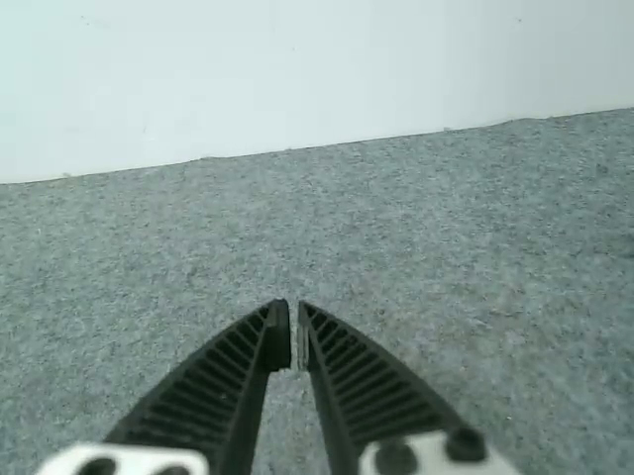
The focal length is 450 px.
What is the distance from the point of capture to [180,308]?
0.392 meters

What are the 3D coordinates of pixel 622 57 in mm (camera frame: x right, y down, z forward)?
(392, -230, 567)

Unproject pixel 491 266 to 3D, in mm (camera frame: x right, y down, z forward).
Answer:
(159, 26, 403)

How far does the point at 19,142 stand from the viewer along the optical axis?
54.9 cm

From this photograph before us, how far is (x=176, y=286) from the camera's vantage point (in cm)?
41.2

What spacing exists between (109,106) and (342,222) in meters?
0.315

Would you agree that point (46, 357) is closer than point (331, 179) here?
Yes

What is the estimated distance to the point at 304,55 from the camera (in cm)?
52.7

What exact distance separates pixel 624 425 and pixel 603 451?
2.6cm

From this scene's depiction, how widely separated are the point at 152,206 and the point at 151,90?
0.458 ft

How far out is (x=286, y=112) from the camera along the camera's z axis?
1.855 ft

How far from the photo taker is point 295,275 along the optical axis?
0.412 metres

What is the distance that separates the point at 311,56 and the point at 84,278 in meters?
0.347

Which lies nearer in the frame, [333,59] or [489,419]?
[489,419]

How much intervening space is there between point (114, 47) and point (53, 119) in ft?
0.393

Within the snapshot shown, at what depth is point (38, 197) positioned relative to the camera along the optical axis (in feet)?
1.784

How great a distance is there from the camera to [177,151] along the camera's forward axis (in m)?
0.580

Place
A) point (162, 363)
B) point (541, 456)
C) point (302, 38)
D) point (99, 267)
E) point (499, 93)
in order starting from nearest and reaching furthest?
point (541, 456) < point (162, 363) < point (99, 267) < point (302, 38) < point (499, 93)

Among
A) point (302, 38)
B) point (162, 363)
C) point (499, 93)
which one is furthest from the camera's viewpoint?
point (499, 93)

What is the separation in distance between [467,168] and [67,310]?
1.453 feet

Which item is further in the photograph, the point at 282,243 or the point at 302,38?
the point at 302,38

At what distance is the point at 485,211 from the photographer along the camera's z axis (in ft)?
1.521

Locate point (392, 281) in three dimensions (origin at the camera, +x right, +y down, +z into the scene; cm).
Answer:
(6.9, 3.9, 39.8)
